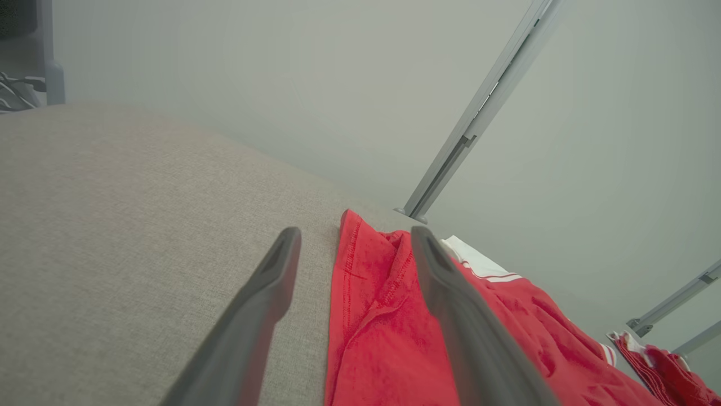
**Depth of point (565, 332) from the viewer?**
Approx. 31.2 cm

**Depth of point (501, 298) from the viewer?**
Approx. 30.0 cm

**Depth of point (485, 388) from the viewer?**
Approx. 5.3 cm

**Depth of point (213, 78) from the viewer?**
Approx. 63.7 cm

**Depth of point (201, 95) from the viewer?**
Approx. 65.7 cm

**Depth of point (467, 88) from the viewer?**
Approx. 62.9 cm

